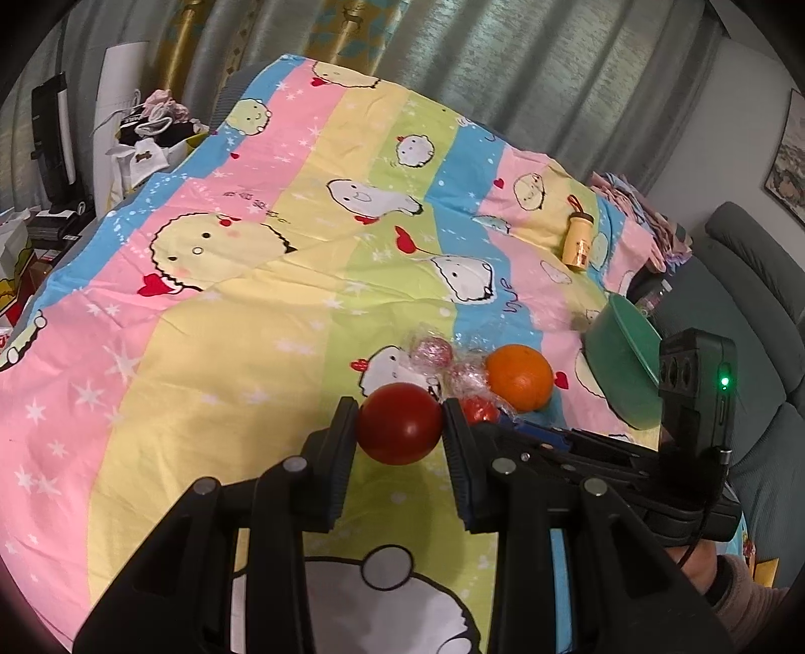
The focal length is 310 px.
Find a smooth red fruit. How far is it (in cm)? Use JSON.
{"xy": [399, 423], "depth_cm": 10.3}
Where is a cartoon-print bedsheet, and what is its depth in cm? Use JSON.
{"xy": [226, 312], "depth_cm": 19.5}
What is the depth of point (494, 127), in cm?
91.2
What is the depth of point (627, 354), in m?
0.286
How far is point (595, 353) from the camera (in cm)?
33.8
